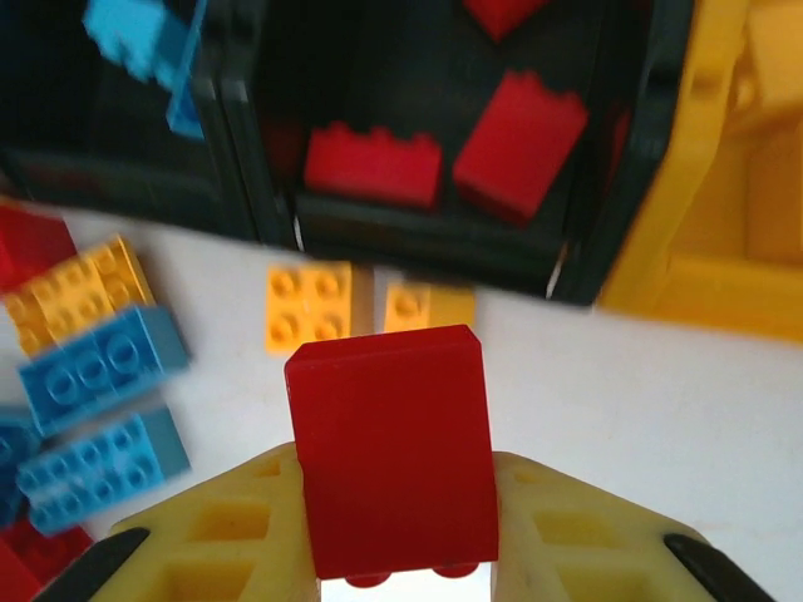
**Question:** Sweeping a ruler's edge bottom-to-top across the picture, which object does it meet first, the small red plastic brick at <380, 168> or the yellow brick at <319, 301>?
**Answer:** the yellow brick

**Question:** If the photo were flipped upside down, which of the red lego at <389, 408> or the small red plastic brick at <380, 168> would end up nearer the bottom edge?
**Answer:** the small red plastic brick

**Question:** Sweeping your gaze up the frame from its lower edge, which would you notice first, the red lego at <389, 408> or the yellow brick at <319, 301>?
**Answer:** the red lego

